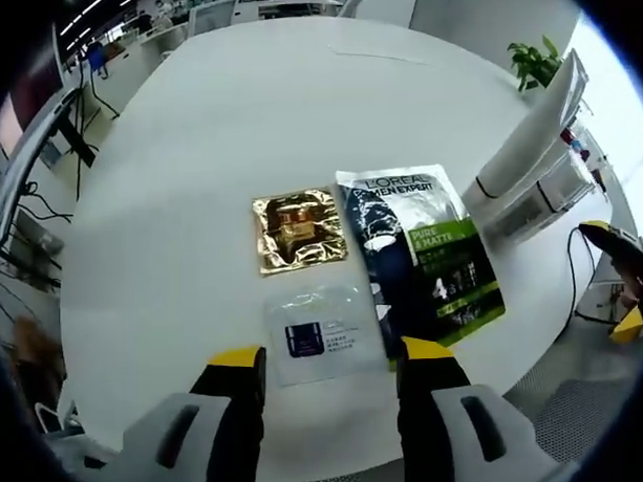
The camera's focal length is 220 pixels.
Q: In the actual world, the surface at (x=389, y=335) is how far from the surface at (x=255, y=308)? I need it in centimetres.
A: 9.4 centimetres
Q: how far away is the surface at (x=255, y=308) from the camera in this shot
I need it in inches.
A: 5.6 inches
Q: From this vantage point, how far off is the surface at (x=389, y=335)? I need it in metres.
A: 0.136 metres
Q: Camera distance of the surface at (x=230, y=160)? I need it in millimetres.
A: 191 millimetres
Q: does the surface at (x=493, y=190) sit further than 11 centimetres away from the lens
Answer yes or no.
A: yes
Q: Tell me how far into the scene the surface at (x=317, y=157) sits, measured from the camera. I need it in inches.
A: 7.7 inches
